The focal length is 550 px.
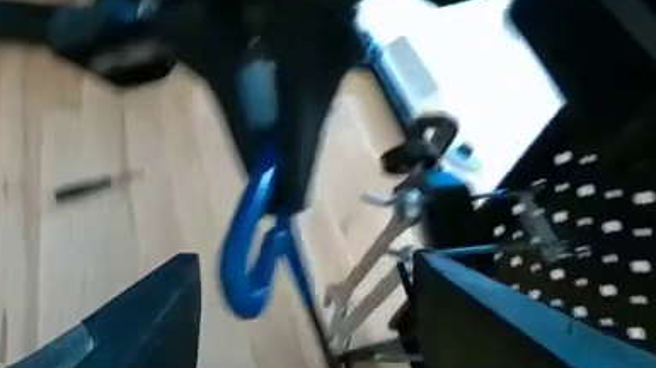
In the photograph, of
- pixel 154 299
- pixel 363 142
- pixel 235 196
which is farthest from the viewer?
pixel 363 142

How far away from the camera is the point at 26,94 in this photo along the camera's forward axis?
569 millimetres

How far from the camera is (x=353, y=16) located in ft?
0.686

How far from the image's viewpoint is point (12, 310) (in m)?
0.420

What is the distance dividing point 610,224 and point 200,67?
24.1cm

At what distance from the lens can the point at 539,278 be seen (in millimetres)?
371

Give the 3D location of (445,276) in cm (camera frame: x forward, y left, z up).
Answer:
(9.3, -1.9, -1.5)

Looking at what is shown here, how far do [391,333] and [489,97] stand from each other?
491mm

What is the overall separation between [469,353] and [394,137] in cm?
67.2

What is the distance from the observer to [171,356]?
80 mm

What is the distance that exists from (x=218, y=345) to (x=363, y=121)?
383 mm

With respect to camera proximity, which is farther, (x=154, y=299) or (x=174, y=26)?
(x=174, y=26)

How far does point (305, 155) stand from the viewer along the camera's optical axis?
0.676 ft

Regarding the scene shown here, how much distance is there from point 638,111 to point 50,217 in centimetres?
46.6

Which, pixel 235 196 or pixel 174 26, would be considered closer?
pixel 174 26

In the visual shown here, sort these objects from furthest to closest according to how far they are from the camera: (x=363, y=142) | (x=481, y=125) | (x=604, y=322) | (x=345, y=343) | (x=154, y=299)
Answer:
(x=481, y=125) > (x=363, y=142) > (x=345, y=343) > (x=604, y=322) > (x=154, y=299)

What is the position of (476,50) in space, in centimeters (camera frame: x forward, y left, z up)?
(99.0, -25.1, 23.1)

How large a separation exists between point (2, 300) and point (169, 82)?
1.103 feet

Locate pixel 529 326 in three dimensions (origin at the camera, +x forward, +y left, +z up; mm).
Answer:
(76, -26, -19)

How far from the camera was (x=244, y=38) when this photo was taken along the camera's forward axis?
0.208 m

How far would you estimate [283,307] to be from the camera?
51.9 centimetres

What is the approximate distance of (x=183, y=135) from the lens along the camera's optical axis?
2.017ft

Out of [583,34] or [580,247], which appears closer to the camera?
[583,34]
